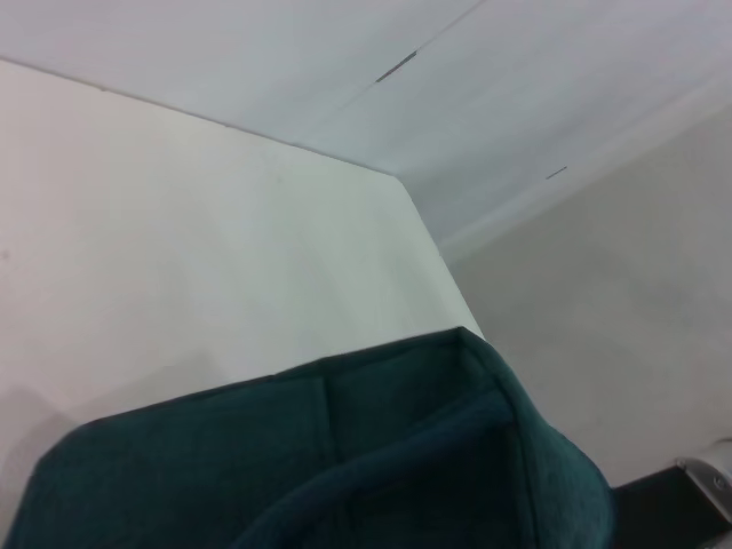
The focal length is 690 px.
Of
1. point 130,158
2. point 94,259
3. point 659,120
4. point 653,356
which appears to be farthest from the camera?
point 653,356

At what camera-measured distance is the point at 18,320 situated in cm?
32.0

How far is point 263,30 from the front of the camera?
1.567 feet

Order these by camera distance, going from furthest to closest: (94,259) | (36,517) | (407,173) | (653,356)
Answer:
(653,356)
(407,173)
(94,259)
(36,517)

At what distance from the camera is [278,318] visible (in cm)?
50.3

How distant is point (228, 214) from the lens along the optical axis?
51.5cm

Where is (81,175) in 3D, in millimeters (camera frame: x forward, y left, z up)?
(403, 159, 59)

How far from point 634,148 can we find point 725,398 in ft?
1.963

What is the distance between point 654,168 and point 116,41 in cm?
141.0

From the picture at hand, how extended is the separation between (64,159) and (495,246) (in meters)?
1.404

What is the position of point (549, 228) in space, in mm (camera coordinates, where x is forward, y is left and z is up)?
(1663, -453, 118)

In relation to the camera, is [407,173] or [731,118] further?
[731,118]

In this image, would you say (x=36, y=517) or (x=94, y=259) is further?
(x=94, y=259)

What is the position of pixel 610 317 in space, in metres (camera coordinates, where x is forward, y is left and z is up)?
(1.629, -0.583, -0.092)

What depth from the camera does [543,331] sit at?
1.687m

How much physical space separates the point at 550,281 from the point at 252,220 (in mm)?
1257

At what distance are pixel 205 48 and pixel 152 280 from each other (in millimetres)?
166

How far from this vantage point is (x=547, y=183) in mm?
1358

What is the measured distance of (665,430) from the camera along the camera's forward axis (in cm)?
161.1

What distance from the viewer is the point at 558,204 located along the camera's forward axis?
1645 mm

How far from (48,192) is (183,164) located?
0.135 m

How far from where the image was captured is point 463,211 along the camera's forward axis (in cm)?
124.4
